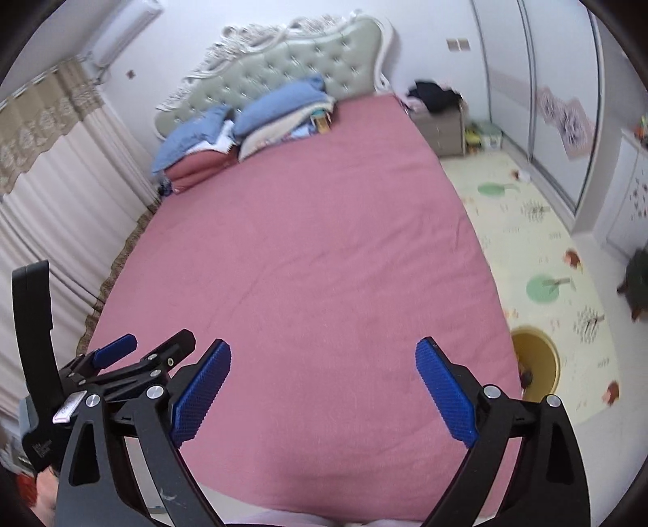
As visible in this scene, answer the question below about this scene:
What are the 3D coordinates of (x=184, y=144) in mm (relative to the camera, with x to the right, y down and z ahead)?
(-941, -866, 1328)

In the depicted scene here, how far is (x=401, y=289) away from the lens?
0.534 meters

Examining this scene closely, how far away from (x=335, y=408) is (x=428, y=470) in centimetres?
21.5

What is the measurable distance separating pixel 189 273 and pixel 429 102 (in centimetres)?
168.0

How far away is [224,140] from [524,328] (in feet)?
5.878

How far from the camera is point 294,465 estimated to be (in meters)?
0.364

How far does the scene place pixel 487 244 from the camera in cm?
105.9

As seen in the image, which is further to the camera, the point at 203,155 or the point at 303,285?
the point at 203,155

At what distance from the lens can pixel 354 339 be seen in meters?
0.501

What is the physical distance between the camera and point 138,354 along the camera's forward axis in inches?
27.93

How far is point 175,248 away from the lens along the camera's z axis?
3.432 feet

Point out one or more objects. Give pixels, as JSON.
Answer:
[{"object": "round yellow bin", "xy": [541, 365]}]

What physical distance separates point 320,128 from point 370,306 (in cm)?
118.1

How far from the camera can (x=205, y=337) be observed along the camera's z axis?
64.6cm

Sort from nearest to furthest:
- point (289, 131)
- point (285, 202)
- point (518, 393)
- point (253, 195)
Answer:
point (518, 393) < point (285, 202) < point (253, 195) < point (289, 131)

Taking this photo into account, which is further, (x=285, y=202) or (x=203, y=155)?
(x=203, y=155)

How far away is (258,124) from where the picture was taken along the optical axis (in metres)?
1.324

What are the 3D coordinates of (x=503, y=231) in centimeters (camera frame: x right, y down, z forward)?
(96.6, -21.9, 106.2)
